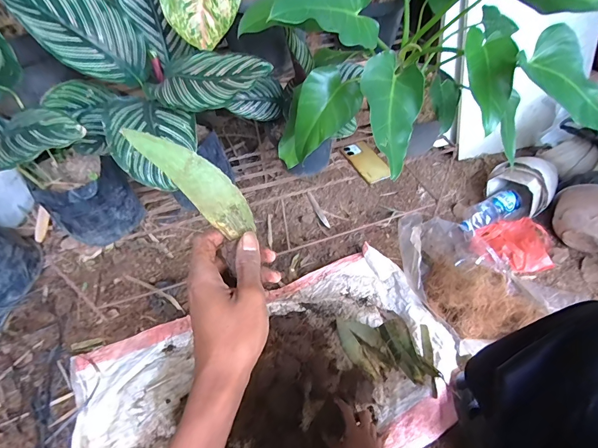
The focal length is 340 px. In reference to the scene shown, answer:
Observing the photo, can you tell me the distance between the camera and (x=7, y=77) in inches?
22.46

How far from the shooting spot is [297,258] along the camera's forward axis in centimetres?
102.9

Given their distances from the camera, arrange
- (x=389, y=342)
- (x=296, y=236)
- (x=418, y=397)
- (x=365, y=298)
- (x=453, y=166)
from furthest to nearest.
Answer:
(x=453, y=166) > (x=296, y=236) > (x=365, y=298) > (x=389, y=342) > (x=418, y=397)

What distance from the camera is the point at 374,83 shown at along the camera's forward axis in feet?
1.69

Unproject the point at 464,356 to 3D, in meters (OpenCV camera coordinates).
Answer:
(0.386, 0.307, 0.763)

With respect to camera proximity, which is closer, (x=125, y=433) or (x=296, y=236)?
(x=125, y=433)

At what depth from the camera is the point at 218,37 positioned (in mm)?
586

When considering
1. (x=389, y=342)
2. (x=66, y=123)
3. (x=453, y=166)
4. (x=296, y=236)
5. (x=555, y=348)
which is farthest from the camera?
(x=453, y=166)

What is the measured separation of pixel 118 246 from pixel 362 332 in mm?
829

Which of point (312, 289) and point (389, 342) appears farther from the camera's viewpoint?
point (312, 289)

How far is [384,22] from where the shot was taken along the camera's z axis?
79.4cm

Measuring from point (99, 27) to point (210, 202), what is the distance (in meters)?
0.49

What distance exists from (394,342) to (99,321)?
0.78 metres

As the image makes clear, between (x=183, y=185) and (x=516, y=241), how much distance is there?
1042 millimetres

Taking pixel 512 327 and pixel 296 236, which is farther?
pixel 296 236

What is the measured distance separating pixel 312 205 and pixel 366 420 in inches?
29.32

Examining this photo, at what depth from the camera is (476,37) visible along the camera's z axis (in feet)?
1.74

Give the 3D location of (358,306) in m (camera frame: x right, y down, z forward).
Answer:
(0.164, 0.224, 0.922)

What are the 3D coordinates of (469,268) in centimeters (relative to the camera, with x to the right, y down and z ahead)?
(40.6, 10.5, 77.8)

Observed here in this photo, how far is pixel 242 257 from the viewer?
0.31 meters

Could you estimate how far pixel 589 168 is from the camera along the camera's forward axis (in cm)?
107.1

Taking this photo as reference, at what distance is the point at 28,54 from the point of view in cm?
70.3

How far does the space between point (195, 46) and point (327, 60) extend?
0.29 meters
